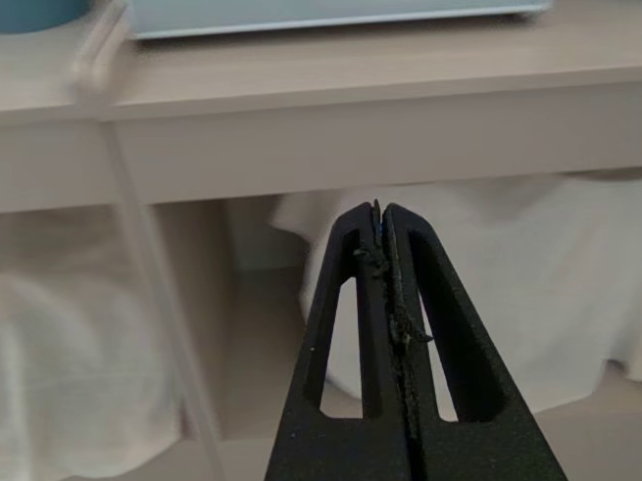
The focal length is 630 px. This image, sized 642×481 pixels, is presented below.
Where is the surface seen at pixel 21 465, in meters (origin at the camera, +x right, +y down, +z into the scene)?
(-0.395, 0.297, 0.829)

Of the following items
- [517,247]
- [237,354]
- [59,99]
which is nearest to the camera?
[59,99]

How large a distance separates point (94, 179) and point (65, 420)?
406 millimetres

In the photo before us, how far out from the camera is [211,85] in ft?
1.760

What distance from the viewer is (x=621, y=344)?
0.848m

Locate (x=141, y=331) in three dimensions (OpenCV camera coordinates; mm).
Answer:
(-234, 119, 829)

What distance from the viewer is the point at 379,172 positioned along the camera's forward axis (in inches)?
22.92

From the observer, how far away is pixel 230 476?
0.884 meters

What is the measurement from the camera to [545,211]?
29.06 inches

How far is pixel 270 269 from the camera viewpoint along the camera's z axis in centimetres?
108.0

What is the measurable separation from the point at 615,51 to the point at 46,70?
501 millimetres

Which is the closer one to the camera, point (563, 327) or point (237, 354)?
point (563, 327)

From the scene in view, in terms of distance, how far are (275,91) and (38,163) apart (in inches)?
8.68

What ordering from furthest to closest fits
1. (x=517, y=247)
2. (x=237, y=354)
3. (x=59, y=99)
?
(x=237, y=354), (x=517, y=247), (x=59, y=99)

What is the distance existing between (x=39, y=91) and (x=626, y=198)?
621mm

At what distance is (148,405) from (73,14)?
48.6 cm

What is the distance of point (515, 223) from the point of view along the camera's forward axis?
29.40 inches

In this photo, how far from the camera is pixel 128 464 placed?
2.741 ft

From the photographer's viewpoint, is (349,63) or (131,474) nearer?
(349,63)

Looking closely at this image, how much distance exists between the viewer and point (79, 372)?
0.826 meters

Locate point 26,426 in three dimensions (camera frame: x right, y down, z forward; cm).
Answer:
(-38.2, 24.2, 81.9)

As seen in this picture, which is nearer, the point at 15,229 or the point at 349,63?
the point at 349,63

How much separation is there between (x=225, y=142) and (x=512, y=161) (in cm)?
25.9
